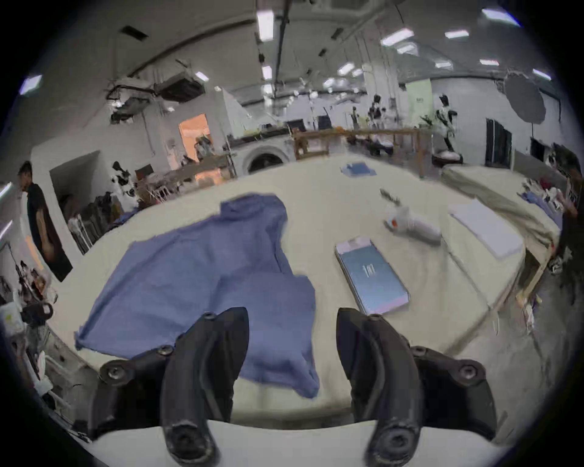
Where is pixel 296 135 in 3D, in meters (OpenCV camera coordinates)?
(0.042, -0.946, 1.501)

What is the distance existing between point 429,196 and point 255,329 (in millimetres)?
584

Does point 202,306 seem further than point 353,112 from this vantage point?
No

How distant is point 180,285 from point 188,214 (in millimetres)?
474

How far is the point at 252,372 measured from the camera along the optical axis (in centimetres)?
16.5

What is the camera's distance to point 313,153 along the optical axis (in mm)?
2456

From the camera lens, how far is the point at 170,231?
56.9 cm

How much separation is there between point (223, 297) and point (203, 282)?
0.078 meters

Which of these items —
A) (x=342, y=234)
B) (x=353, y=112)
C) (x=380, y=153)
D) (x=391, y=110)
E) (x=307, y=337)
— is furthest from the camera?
(x=353, y=112)

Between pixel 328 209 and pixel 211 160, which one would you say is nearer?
pixel 328 209

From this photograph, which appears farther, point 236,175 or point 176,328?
point 236,175

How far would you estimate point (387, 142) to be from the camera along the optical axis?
3596 mm

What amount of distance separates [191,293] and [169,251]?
0.230 m

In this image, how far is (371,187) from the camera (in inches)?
21.77

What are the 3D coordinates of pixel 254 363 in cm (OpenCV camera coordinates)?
(-4.7, 16.0, 17.2)

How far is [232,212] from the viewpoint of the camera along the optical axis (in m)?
0.508

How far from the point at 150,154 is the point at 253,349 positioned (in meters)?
7.243

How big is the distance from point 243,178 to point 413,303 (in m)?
1.066

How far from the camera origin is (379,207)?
42.8 cm

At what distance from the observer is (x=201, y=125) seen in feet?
16.432

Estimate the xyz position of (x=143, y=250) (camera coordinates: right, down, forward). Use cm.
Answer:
(-53.8, 5.9, 47.4)

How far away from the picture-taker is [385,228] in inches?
13.66

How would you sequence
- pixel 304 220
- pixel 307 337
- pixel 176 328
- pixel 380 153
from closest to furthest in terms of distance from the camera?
pixel 307 337 → pixel 176 328 → pixel 304 220 → pixel 380 153
